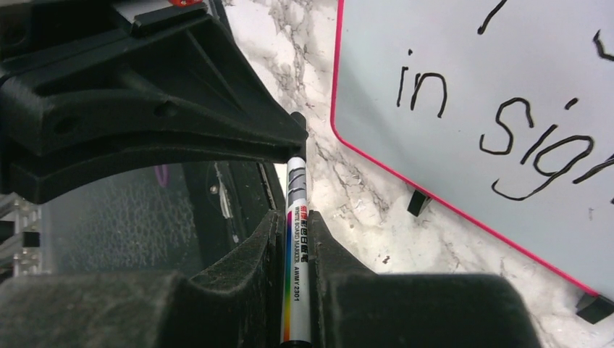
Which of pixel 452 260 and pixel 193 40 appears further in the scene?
pixel 452 260

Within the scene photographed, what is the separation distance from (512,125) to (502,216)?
0.284 ft

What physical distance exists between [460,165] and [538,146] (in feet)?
0.204

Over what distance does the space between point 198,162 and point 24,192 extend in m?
0.377

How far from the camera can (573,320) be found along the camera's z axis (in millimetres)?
269

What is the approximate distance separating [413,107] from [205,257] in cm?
33.8

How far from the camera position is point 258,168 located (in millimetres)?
438

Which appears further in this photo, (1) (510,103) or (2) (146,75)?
(1) (510,103)

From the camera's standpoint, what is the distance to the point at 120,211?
537 mm

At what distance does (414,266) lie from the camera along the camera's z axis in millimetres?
330

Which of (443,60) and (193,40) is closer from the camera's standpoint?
(193,40)

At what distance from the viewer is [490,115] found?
0.229 metres

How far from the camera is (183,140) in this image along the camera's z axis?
0.144 metres

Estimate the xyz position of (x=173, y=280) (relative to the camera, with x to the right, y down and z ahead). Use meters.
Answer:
(-0.015, 0.011, 0.034)

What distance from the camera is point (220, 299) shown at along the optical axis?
0.144 feet

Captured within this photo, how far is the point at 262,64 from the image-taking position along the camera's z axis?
47.5 cm

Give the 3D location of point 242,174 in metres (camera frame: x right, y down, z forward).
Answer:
(-0.094, -0.002, 0.447)

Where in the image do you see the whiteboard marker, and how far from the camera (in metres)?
[297,254], 0.118 metres
